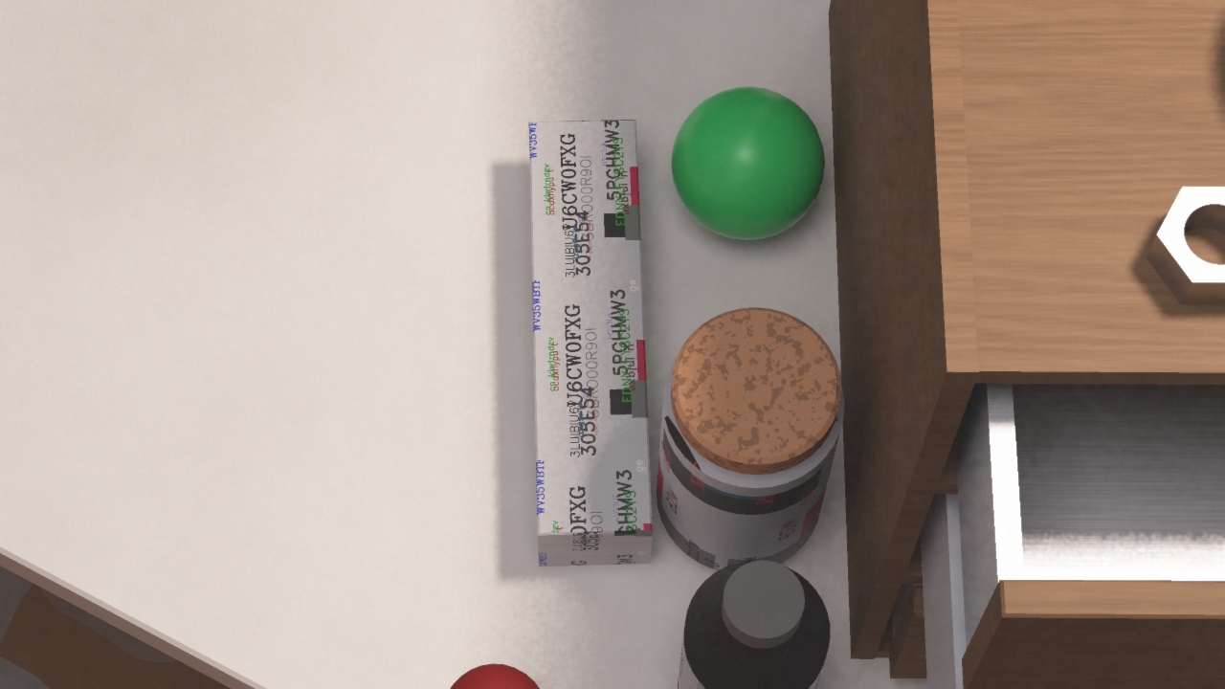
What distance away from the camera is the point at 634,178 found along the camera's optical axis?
1.109m

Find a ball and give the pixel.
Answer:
[747, 163]

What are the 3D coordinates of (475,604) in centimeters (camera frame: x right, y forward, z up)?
(-5.7, 107.7, -10.9)

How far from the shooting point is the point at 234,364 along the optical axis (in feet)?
3.671

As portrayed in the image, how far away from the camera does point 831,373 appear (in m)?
0.978

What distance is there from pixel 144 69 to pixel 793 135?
0.303m

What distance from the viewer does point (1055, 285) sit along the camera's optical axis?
796 mm

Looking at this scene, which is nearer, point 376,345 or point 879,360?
point 879,360

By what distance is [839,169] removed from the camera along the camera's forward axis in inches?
44.53

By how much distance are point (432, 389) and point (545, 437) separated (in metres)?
0.076

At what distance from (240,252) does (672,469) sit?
0.243 m

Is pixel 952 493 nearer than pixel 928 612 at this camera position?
Yes

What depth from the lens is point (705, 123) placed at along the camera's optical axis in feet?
3.607

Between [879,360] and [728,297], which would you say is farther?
[728,297]

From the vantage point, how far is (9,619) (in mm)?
1773

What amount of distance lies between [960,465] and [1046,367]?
9.3 cm

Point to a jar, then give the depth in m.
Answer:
(747,437), 0.968 m

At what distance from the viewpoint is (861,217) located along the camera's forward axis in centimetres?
103.7

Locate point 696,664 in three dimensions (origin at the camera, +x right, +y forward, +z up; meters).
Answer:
(0.032, 0.977, -0.121)
